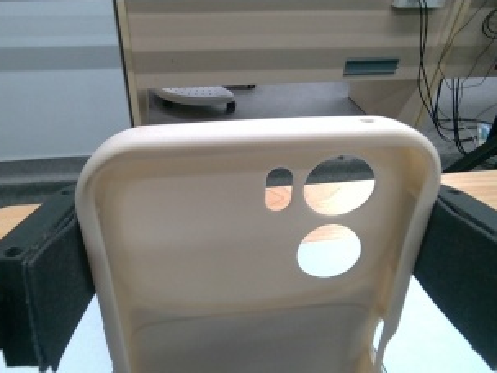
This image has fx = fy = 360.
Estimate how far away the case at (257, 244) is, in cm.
8.7
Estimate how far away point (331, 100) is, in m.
2.004
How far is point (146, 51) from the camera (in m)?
1.215
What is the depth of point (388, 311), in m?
0.100
